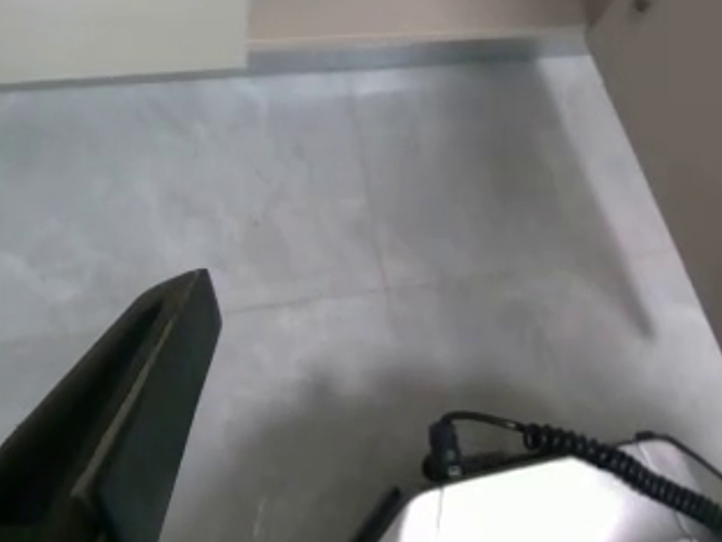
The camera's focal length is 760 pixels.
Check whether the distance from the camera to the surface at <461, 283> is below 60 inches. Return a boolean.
true
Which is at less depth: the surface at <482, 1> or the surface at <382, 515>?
the surface at <382, 515>
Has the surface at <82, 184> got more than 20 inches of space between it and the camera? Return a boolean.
true
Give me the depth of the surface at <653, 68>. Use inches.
approx. 29.8 inches
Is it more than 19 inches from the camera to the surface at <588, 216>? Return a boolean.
true
